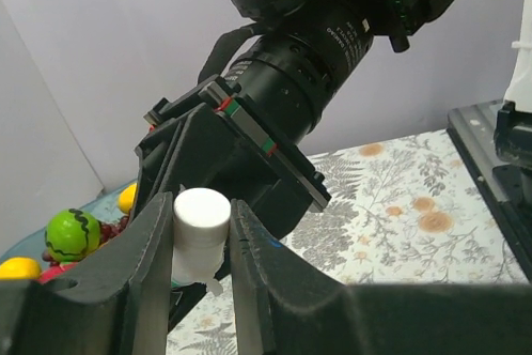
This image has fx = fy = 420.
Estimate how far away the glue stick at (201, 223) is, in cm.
14.6
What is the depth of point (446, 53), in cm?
69.2
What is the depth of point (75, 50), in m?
0.837
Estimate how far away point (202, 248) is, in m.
0.134
